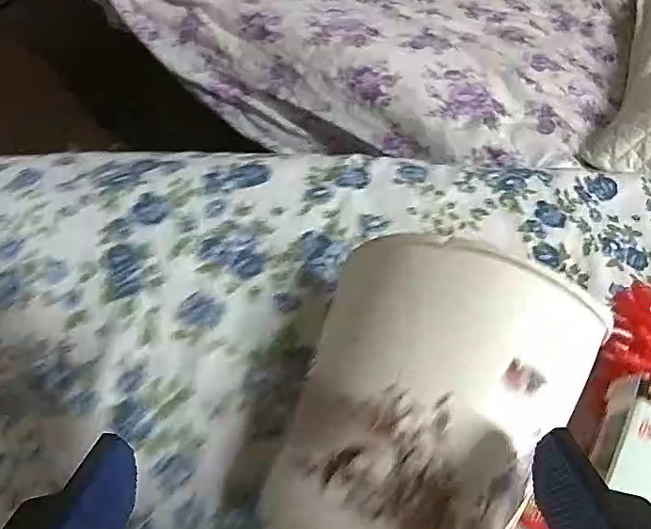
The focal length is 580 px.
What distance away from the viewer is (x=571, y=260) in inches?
8.84

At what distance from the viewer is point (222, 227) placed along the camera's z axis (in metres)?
0.21

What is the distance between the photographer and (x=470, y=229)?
0.23 meters

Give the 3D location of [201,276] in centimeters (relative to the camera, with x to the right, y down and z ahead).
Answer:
(-4.4, 0.4, 20.2)

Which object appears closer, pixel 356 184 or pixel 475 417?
pixel 475 417

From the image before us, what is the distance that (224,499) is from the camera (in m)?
0.16

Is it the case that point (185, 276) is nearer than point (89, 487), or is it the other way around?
point (89, 487)

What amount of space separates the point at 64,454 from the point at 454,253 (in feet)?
0.42

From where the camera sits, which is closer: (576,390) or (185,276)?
(576,390)

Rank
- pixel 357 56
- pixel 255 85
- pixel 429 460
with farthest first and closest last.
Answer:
1. pixel 255 85
2. pixel 357 56
3. pixel 429 460

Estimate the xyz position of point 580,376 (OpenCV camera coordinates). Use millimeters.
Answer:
(65, 28, 136)

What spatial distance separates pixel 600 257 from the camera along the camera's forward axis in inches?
8.89

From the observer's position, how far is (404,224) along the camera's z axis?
0.733 feet

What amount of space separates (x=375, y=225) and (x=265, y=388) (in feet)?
0.26

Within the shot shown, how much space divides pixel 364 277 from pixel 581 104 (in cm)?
52.0

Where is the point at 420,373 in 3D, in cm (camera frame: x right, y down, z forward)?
(2.2, 2.5, 13.2)

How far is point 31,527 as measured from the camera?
0.08 metres

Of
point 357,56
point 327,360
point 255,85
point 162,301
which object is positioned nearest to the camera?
point 327,360

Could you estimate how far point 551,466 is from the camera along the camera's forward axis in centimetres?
10.2

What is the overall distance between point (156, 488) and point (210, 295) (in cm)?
6.9

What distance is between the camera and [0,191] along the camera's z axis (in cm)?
21.5

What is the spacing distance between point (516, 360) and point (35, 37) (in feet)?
4.62

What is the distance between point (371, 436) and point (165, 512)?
0.227 feet
